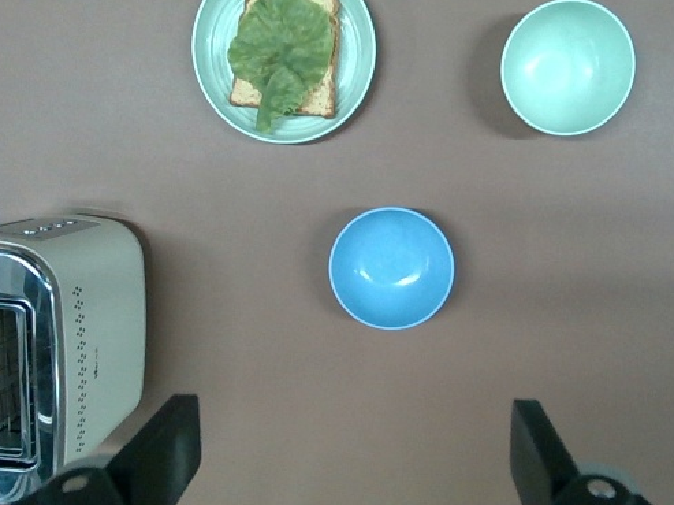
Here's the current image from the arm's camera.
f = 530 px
### Is the blue bowl at (x=390, y=266) skinnier than 9.5 cm?
No.

### Image-space vertical direction needed to move the blue bowl at (x=390, y=266) onto the green bowl at (x=569, y=51): up or down?
up

### Would a person carrying the blue bowl at (x=390, y=266) over to the green bowl at (x=569, y=51) have to move it toward the right or the left side of the photo?
right

